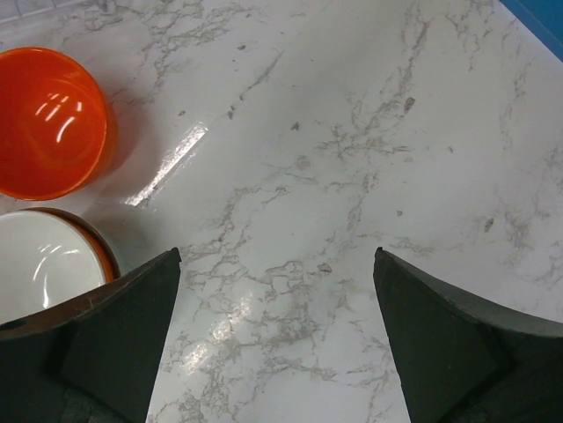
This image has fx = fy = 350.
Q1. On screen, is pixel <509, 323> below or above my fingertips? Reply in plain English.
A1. In the frame, pixel <509, 323> is below the fingertips.

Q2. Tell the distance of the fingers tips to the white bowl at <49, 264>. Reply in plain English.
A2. From the end effector fingertips to the white bowl at <49, 264> it is 23cm.

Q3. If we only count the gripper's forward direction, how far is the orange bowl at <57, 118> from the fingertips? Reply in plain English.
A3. In the pointing direction, the distance still to close between the jaws and the orange bowl at <57, 118> is 16cm.

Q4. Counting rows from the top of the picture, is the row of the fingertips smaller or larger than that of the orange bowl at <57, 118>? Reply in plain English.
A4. The row number is larger for the fingertips.

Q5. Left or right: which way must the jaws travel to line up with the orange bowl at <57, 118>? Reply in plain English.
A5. To bring the tool in line with the orange bowl at <57, 118>, nudge it left.

